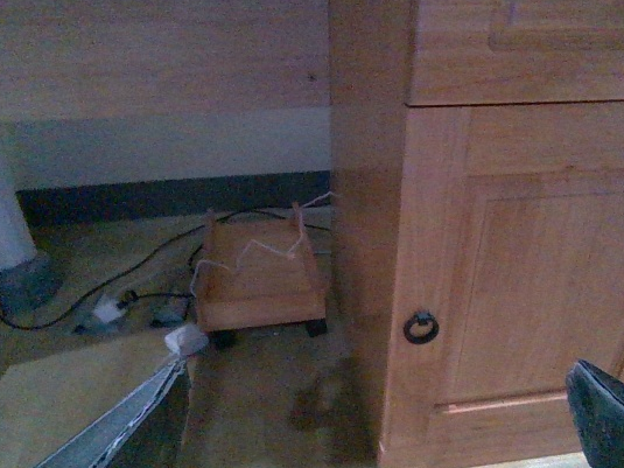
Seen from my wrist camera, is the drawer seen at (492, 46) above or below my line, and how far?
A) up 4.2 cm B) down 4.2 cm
A
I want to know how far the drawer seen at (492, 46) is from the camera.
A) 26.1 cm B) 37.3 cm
B
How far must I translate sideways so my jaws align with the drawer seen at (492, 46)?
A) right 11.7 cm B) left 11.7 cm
A
